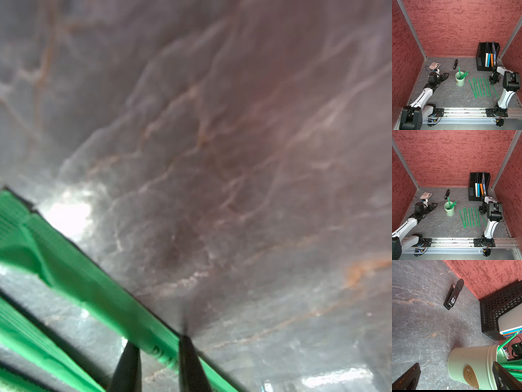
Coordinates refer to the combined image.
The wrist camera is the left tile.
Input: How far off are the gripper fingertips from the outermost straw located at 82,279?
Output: 4.8 centimetres in a straight line.
